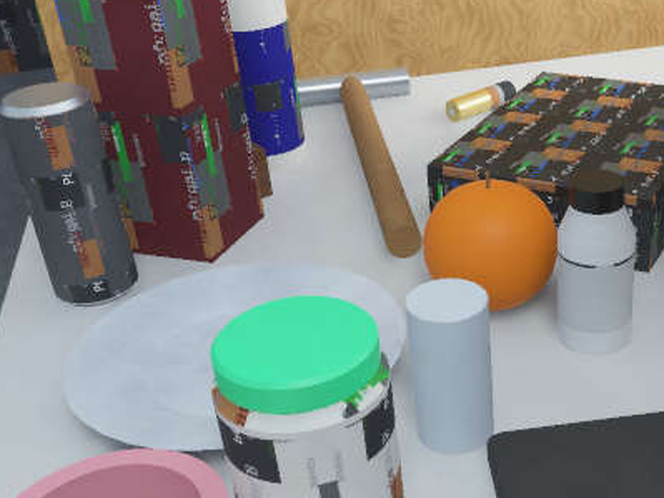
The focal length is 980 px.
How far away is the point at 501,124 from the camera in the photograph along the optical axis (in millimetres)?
729

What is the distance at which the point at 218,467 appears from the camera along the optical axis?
0.503 meters

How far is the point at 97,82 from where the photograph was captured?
66.5cm

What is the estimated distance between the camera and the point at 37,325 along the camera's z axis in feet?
2.136

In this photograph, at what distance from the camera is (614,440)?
460 mm

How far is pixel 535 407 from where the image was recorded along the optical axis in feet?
1.674

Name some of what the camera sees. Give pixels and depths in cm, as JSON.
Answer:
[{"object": "hammer", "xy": [371, 145], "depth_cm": 79.0}, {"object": "jar", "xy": [310, 442], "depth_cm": 37.3}, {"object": "battery", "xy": [480, 100], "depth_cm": 88.5}, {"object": "cylinder", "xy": [451, 365], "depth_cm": 45.9}]

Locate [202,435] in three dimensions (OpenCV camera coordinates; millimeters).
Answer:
(-64, 94, 507)

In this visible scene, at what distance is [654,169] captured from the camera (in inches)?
24.84

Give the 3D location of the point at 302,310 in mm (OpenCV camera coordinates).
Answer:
(-12, 25, 409)

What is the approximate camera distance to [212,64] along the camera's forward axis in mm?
674
